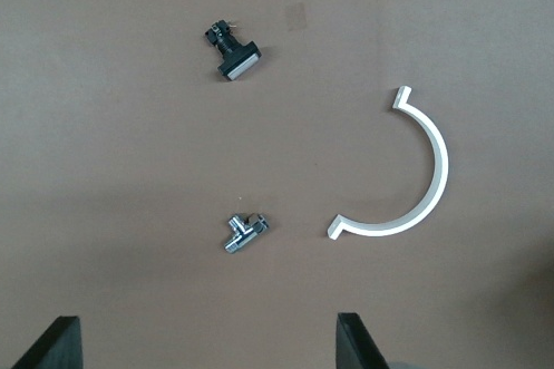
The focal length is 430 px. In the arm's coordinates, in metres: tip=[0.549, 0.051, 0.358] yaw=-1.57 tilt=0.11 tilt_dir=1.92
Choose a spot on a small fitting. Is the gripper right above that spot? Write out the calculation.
Small fitting: at (243, 231)
Spot straight below the gripper: (260, 174)
Error right in the image: about -0.020 m
Error up in the image: about -0.064 m
Image right, in the arm's axes = (cos(yaw), sin(yaw)) = (cos(-1.57), sin(-1.57)) = (0.001, -1.000)
Image up, in the arm's axes = (-sin(yaw), cos(yaw)) = (1.000, 0.001)
Move = error right * image right + error up * image up = -0.020 * (0.001, -1.000) + (-0.064) * (1.000, 0.001) = (-0.064, 0.020) m
Target = tip + move = (0.549, 0.051) + (-0.064, 0.020) = (0.485, 0.071) m
Length of the move = sqrt((-0.064)^2 + 0.020^2) = 0.067 m
Lined up (within 0.02 m)? 0.067 >= 0.02, so no
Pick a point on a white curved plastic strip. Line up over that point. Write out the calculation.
White curved plastic strip: at (367, 229)
Spot straight below the gripper: (260, 174)
Error right in the image: about 0.125 m
Error up in the image: about -0.063 m
Image right, in the arm's axes = (cos(yaw), sin(yaw)) = (cos(-1.57), sin(-1.57)) = (0.001, -1.000)
Image up, in the arm's axes = (-sin(yaw), cos(yaw)) = (1.000, 0.001)
Move = error right * image right + error up * image up = 0.125 * (0.001, -1.000) + (-0.063) * (1.000, 0.001) = (-0.063, -0.125) m
Target = tip + move = (0.549, 0.051) + (-0.063, -0.125) = (0.486, -0.074) m
Length of the move = sqrt((-0.063)^2 + (-0.125)^2) = 0.140 m
Lined up already (within 0.02 m)? 0.140 >= 0.02, so no
